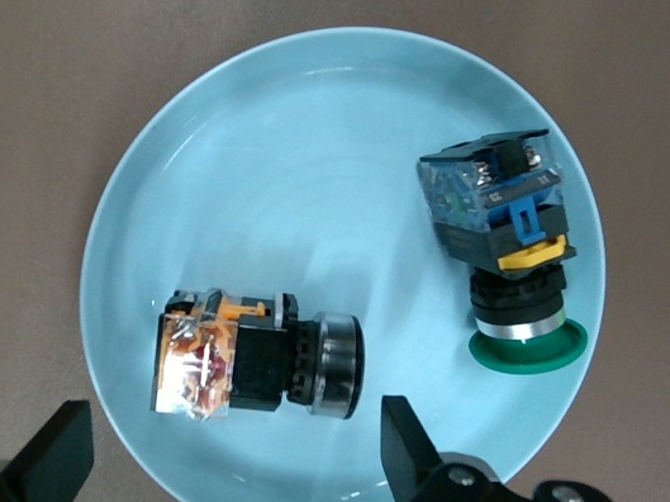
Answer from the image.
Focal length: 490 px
Fingertips: closer than 4 centimeters to the orange switch located at (240,358)? (yes/no) yes
Fingertips: closer than 5 centimeters to the light blue plate located at (278,128)? (yes/no) no
Fingertips: closer than 5 centimeters to the green cap located at (532,353)? (yes/no) no
